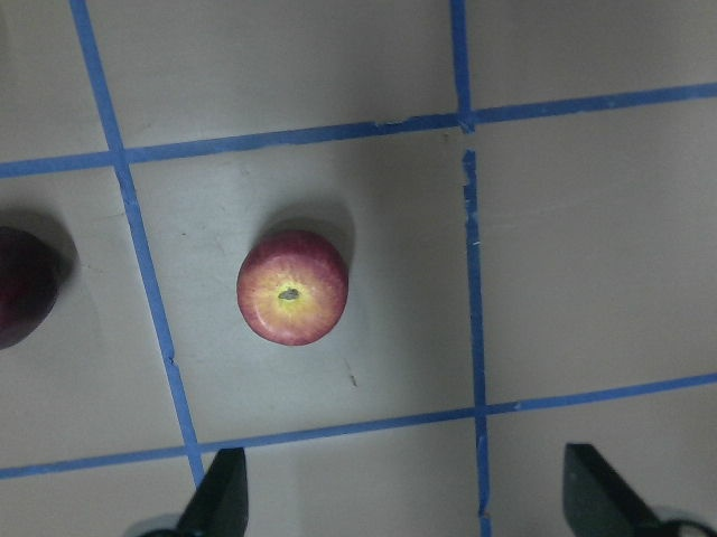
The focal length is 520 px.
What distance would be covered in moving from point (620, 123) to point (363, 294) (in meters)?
0.222

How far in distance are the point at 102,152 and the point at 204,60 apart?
93 millimetres

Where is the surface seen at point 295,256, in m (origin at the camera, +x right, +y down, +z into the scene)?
(-0.043, -0.007, 0.327)

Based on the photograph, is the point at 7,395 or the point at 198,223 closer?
the point at 198,223

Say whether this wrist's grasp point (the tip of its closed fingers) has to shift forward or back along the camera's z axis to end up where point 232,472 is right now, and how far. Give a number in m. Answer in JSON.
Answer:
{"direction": "back", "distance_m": 0.029}

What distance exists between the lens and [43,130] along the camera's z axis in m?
0.340

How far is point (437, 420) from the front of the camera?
1.443ft

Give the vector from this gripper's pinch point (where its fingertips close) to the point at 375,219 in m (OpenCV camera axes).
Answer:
(-0.003, -0.093, 0.218)

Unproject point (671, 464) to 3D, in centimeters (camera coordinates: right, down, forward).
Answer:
(28.4, 18.3, 47.6)

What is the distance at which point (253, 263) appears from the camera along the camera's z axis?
1.079ft

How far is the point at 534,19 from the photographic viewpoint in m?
0.341

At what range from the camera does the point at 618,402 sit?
17.64 inches

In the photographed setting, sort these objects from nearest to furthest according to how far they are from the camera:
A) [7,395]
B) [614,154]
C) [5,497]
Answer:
[614,154], [7,395], [5,497]

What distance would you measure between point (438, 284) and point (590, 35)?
0.201 meters

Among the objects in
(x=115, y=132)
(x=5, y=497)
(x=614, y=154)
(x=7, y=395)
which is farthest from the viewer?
(x=5, y=497)

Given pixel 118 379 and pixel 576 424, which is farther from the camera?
pixel 576 424

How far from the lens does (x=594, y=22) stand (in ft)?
1.131

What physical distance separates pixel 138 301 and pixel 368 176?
7.63 inches

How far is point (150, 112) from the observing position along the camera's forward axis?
34.2 centimetres

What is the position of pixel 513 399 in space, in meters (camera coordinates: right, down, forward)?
(0.127, 0.112, 0.439)

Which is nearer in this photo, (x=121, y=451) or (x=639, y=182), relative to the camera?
(x=639, y=182)

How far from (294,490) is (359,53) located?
359mm

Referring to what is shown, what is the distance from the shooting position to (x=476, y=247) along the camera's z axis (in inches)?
15.40

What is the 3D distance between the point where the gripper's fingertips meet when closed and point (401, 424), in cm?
28.9

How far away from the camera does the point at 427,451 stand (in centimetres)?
45.0

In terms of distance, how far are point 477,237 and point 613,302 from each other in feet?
0.420

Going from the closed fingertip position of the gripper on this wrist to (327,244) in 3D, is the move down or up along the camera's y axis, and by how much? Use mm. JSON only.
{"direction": "up", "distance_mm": 74}
